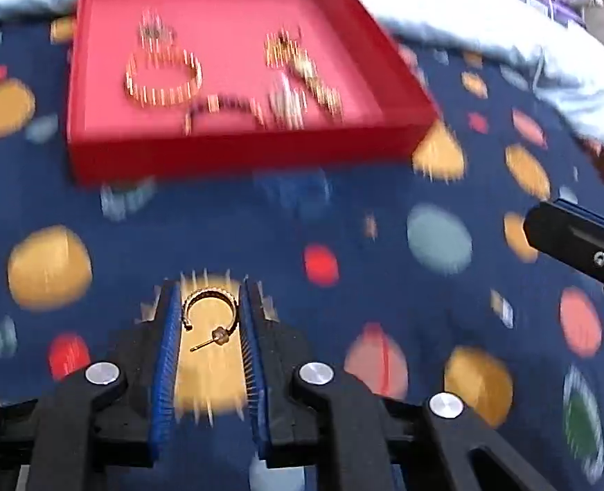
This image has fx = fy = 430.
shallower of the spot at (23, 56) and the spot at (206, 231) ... the spot at (206, 231)
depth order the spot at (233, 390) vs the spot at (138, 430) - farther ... the spot at (233, 390)
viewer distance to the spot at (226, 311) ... 8 in
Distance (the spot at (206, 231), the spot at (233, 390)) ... 4 in
